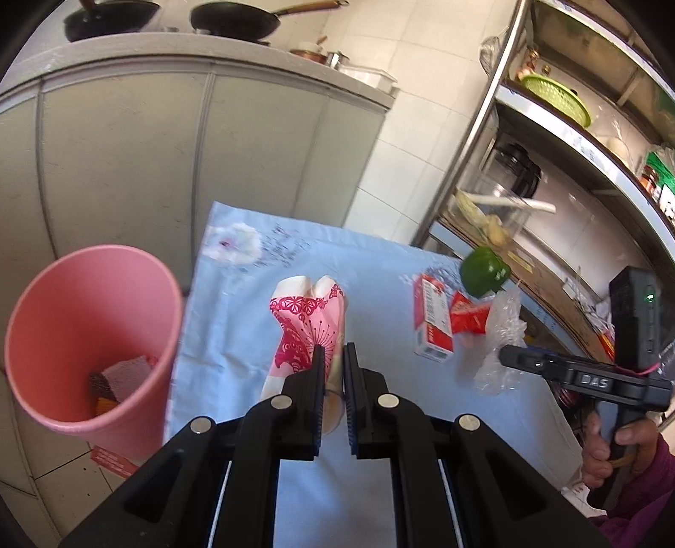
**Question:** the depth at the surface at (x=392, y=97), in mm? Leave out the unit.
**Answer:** 894

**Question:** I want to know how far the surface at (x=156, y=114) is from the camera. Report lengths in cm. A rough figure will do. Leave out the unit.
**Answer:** 37

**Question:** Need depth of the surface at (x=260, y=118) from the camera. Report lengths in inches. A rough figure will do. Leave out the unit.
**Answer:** 23

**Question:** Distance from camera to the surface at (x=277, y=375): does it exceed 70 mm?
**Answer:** yes

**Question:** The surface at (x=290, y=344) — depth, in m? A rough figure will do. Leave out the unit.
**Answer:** 0.14

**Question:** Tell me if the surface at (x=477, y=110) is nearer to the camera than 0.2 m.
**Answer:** no

